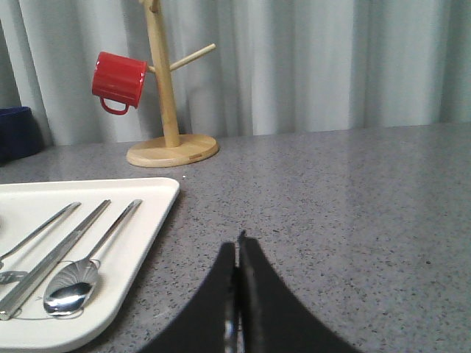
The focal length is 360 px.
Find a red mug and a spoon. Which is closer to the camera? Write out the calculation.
Red mug: at (118, 75), depth ~ 50.9 cm
Spoon: at (71, 287), depth ~ 27.0 cm
Comparison: 27.0 < 50.9
Closer: spoon
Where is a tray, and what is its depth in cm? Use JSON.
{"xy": [26, 204], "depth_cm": 44.0}
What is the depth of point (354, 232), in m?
0.330
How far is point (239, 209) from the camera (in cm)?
38.9
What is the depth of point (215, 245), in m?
0.327
